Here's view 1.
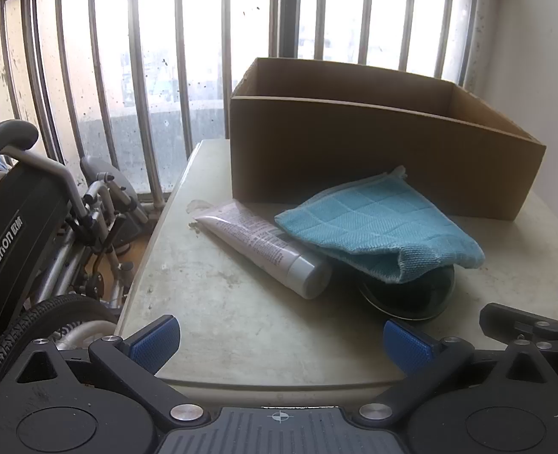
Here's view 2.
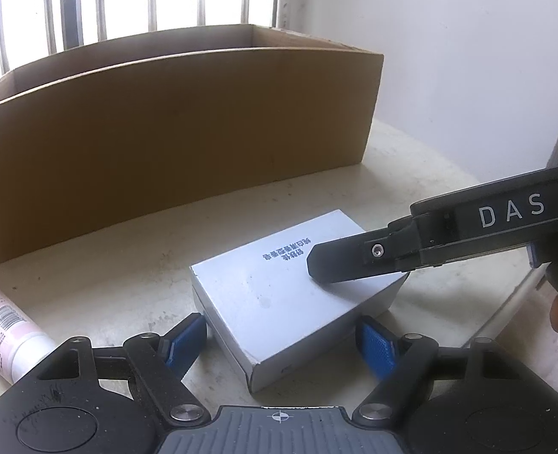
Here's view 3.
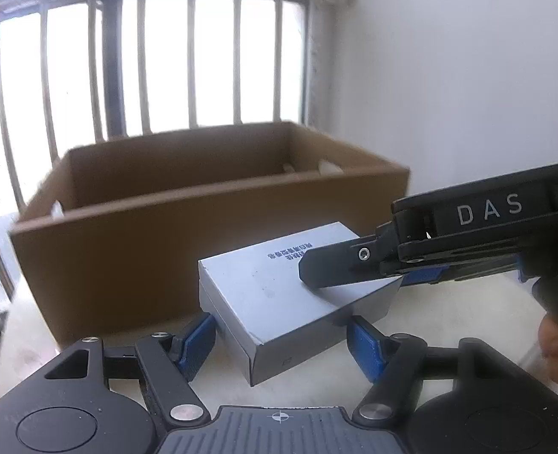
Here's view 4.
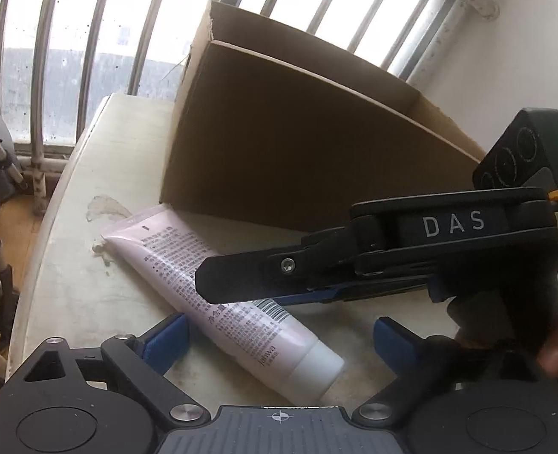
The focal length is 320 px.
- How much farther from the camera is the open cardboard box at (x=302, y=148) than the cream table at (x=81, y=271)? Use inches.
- about 1.4 in
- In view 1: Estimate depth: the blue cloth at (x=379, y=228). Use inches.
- about 8.5 in
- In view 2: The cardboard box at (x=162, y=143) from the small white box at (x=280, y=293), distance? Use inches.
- about 5.3 in
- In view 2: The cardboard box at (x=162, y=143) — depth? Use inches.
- about 7.8 in
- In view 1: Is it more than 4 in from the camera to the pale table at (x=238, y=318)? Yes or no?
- yes
